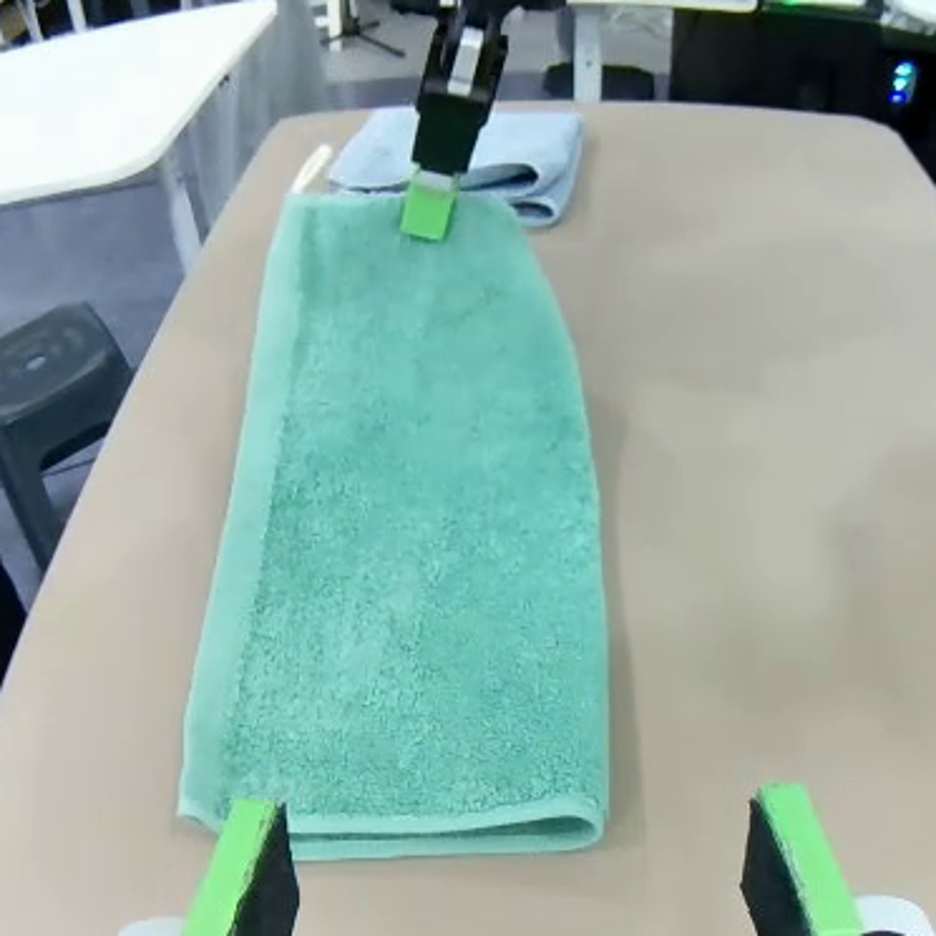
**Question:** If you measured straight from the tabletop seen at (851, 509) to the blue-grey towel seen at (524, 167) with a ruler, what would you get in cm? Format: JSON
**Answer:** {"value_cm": 37.1}

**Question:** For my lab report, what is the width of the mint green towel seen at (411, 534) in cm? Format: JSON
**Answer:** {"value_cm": 18.6}

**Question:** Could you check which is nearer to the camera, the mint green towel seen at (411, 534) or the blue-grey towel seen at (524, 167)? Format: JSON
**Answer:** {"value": "mint green towel"}

